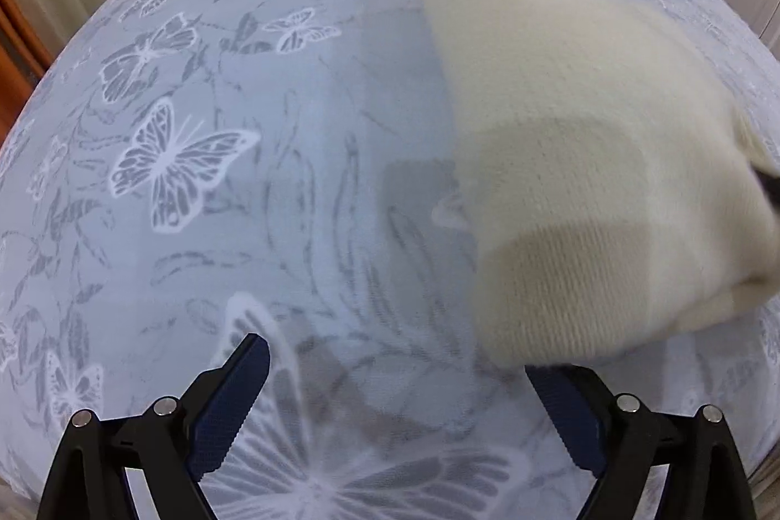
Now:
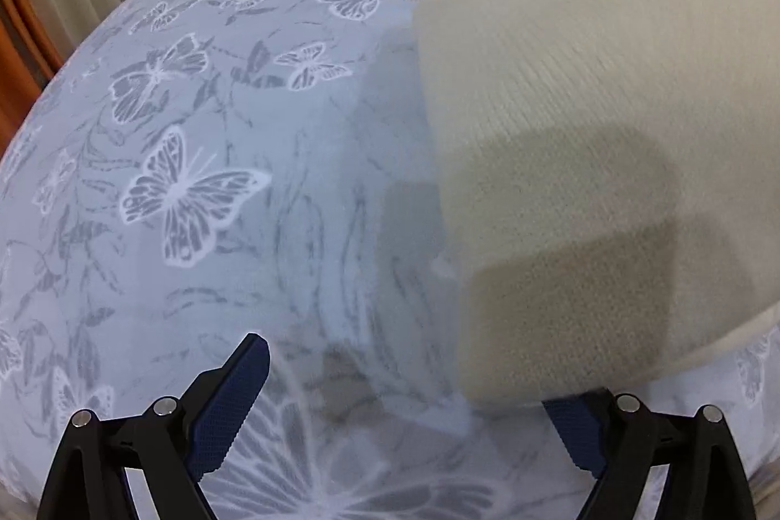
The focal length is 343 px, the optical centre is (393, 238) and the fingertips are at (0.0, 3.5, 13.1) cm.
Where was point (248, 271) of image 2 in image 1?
[236, 230]
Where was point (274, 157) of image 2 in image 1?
[263, 117]
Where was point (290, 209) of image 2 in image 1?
[279, 164]
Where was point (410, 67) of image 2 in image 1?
[400, 25]
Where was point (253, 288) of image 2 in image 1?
[241, 248]
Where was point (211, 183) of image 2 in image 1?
[200, 147]
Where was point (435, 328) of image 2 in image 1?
[438, 281]
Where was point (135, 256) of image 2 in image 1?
[124, 228]
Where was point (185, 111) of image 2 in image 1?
[174, 83]
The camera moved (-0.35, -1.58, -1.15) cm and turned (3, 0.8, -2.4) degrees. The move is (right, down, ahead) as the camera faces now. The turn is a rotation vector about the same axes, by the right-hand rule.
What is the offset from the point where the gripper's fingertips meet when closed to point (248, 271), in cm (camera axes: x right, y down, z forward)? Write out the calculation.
In image 1: (236, 230)
Lens distortion: too large to triangulate
Depth ≈ 16.5 cm
Right of the camera ≈ -7.5 cm
Down from the camera ≈ 1.7 cm
From the fingertips = (right, down, depth) - fingertips = (-7.5, 1.7, 16.5) - (0.0, 3.5, 13.1) = (-7.5, -1.8, 3.4) cm
If I closed now, would that point be between the fingertips? no
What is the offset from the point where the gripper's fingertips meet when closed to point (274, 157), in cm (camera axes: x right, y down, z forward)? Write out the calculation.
In image 1: (263, 117)
Lens distortion: too large to triangulate
Depth ≈ 19.9 cm
Right of the camera ≈ -7.4 cm
Down from the camera ≈ -5.0 cm
From the fingertips = (right, down, depth) - fingertips = (-7.4, -5.0, 19.9) - (0.0, 3.5, 13.1) = (-7.4, -8.5, 6.8) cm
If I closed now, would that point be between the fingertips? no
